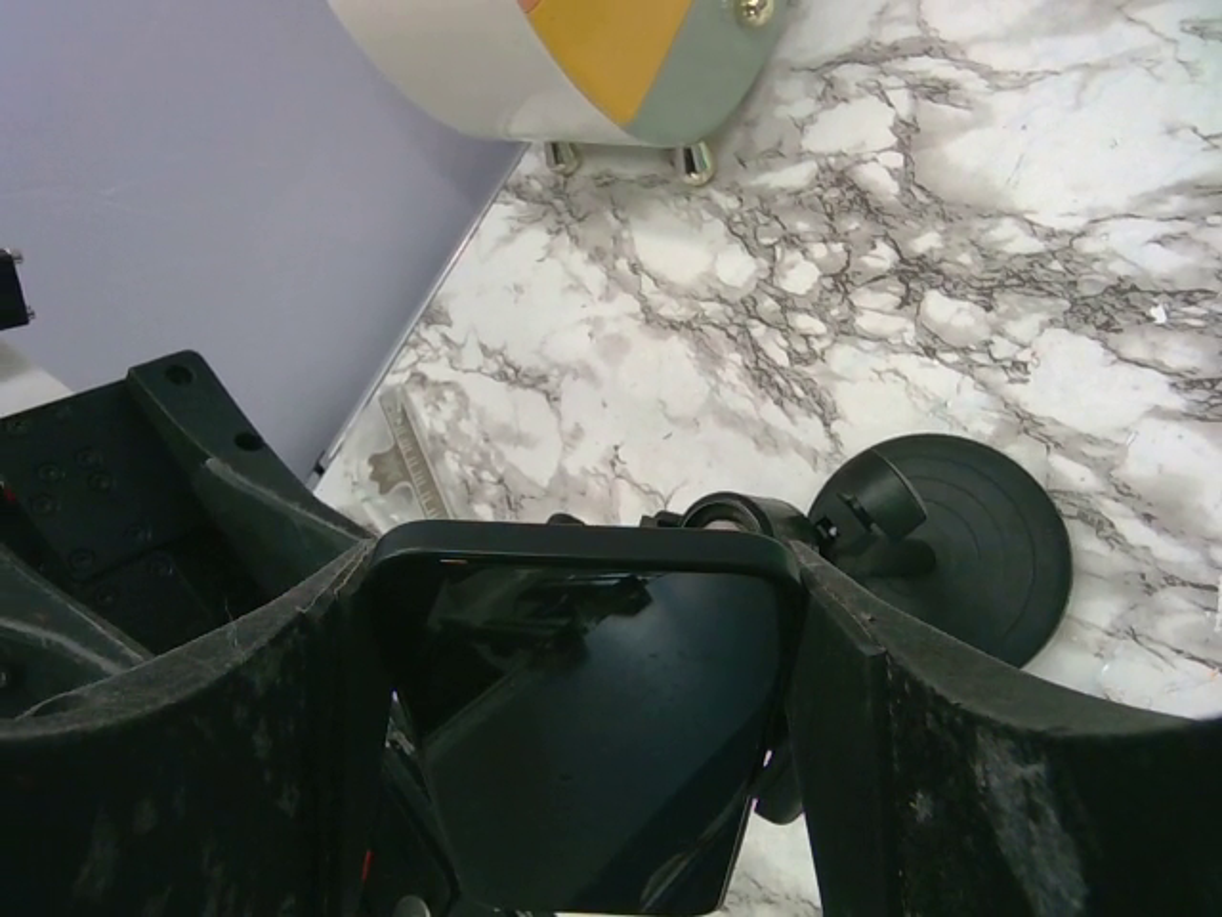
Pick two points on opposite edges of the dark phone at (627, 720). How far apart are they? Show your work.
Physical size: about 6.8 cm
Endpoints: (408, 715), (780, 724)
Size in pixels = sqrt((780 - 408)^2 + (724 - 715)^2) = 372 px
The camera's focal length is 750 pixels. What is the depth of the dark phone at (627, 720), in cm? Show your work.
Distance from the camera = focal length * physical size / size in pixels = 750 * 6.8 / 372 = 13.7 cm
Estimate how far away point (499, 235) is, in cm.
58.8
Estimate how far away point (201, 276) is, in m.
0.549
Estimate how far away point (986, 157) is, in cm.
38.4
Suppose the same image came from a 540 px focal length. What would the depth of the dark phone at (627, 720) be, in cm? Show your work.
Distance from the camera = focal length * physical size / size in pixels = 540 * 6.8 / 372 = 9.9 cm
